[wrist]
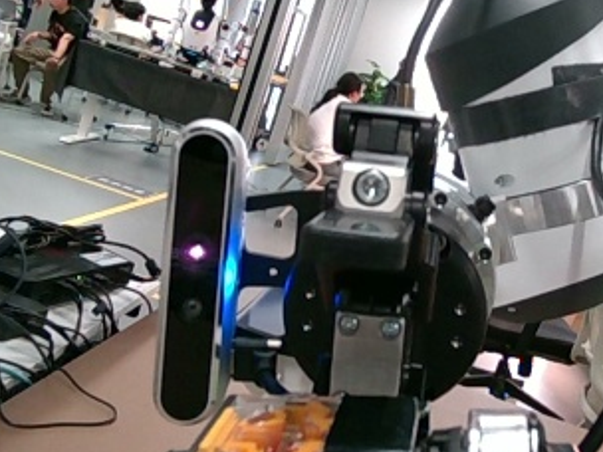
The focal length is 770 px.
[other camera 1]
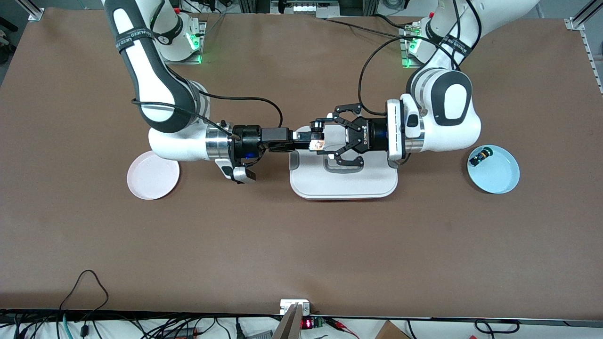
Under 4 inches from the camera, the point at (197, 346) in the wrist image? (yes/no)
no

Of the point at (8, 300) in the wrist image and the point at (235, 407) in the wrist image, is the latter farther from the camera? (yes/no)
no

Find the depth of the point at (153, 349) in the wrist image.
around 48.3 inches

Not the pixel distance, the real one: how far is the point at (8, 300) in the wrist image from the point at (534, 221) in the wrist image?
around 38.1 inches

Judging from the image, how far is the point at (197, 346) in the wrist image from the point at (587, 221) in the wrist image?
around 7.8 inches

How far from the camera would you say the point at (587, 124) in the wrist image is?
around 13.5 inches

